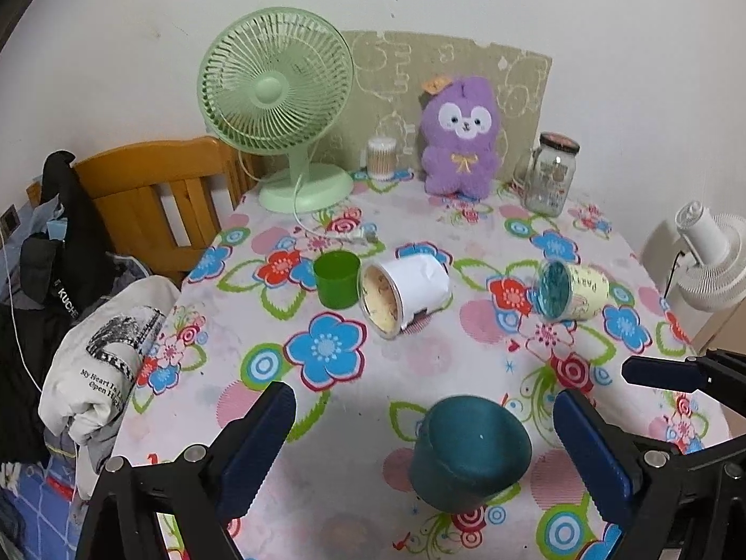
Is the white-wrapped jar down or up from the dark teal cup at <467, 452> as it appears in the image? Answer in JSON. Answer: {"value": "up"}
Imagine someone sliding the dark teal cup at <467, 452> over to the green fan. Right or left, in the image? Answer in JSON. Answer: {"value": "left"}
On the image's horizontal axis, does the green fan fall left or right of the yellow paper cup at <571, 289>? Answer in JSON. Answer: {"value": "left"}
Which direction, right or left, gets the green fan over to the white-wrapped jar? Answer in JSON. Answer: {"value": "right"}
Please say whether the white-wrapped jar is narrow enough for gripper fingers that open to 3cm. Answer in JSON. Answer: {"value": false}
